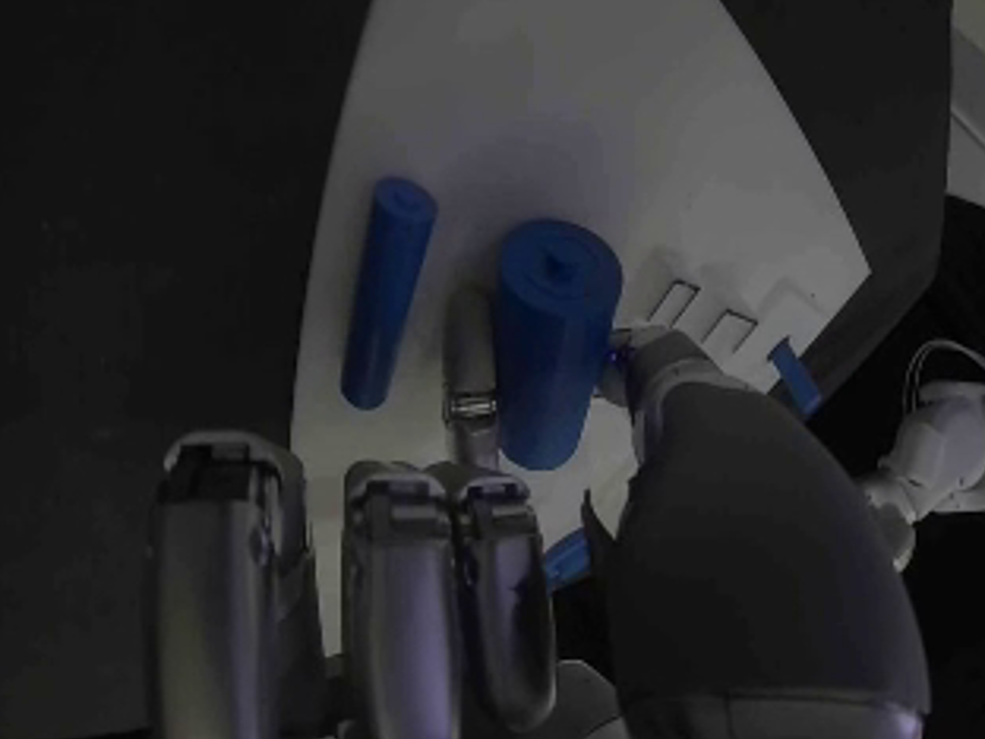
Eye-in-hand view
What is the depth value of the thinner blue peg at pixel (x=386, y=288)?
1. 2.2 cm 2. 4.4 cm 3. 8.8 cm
3.
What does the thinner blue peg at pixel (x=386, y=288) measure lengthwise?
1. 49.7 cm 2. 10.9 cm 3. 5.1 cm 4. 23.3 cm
3.
